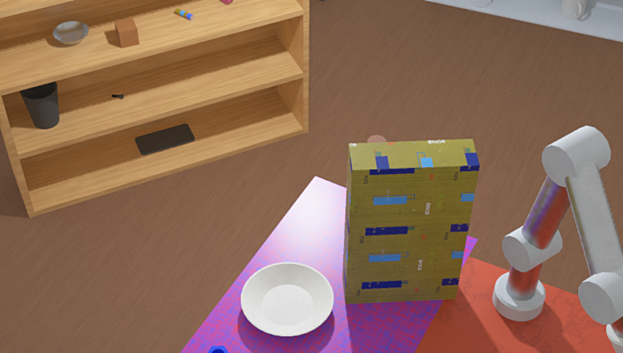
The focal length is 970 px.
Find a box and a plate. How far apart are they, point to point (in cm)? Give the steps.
Box: at (407, 219), depth ≈ 144.8 cm
Plate: at (287, 298), depth ≈ 158.7 cm
Difference in the image plane ≈ 22.6 cm
Depth difference = 158.7 - 144.8 = 13.9 cm
Distance = √(difference in the image plane² + depth difference²) = √(22.6² + 13.9²) = 26.5 cm
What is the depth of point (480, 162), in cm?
270.2
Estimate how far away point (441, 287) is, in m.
1.57
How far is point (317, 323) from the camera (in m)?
1.53
